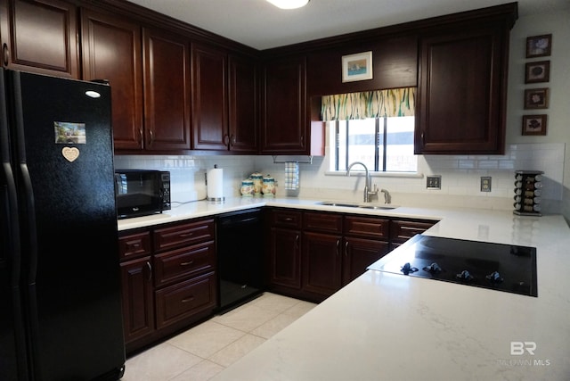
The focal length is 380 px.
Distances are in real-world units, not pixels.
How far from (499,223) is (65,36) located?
2.92 m

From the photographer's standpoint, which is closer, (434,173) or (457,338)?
(457,338)

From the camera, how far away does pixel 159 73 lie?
113 inches

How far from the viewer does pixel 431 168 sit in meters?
3.28

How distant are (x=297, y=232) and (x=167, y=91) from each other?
1.57 meters

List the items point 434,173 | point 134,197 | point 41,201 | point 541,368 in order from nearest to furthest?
point 541,368
point 41,201
point 134,197
point 434,173

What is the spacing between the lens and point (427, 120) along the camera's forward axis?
2.98 m

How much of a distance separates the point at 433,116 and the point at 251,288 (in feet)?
6.91

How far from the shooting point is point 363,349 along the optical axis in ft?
2.75

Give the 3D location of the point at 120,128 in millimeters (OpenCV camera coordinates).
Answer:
(-1121, -419, 2602)

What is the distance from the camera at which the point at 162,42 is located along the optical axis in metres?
2.88

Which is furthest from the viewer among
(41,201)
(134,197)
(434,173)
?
(434,173)

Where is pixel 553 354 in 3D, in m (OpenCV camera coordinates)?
(0.58, 0.36, 0.83)

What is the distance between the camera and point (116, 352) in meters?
2.18

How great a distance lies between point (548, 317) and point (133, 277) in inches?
86.8

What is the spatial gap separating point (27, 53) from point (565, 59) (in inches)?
138

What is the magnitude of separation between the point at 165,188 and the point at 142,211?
24 cm

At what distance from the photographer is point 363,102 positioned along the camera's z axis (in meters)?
3.52

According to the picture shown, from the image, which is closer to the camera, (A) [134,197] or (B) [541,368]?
(B) [541,368]

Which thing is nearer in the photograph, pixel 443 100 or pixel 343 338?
pixel 343 338

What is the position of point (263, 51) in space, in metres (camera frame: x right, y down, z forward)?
(-0.21, -1.36, 3.73)

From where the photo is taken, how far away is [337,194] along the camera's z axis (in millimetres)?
3773

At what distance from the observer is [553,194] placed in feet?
9.25
